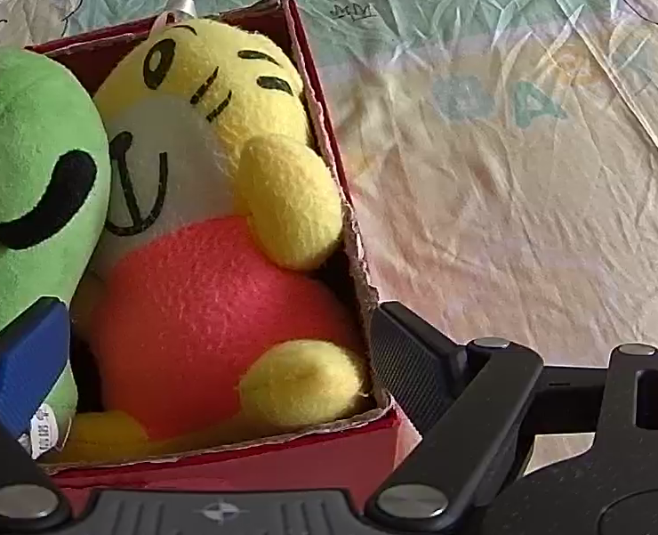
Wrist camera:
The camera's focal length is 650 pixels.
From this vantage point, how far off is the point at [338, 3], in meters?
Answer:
0.465 m, roughly.
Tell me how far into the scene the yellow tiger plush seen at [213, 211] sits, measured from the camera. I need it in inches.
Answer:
It's about 8.5 in away.
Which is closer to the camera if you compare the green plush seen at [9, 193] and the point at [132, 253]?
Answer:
I'd say the green plush seen at [9, 193].
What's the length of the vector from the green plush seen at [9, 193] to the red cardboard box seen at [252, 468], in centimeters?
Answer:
It comes to 10.5 cm.
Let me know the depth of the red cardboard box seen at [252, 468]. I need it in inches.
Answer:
The camera is 7.3 in from the red cardboard box seen at [252, 468].
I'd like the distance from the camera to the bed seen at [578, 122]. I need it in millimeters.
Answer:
It's roughly 386 mm from the lens.
